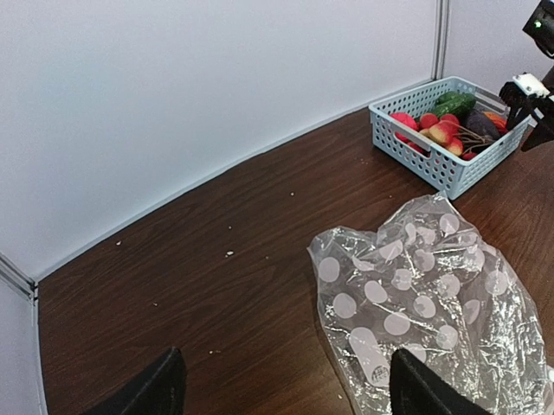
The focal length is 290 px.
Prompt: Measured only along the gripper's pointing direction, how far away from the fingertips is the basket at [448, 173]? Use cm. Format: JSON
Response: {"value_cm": 31.2}

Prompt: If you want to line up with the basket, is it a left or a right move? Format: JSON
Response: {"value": "right"}

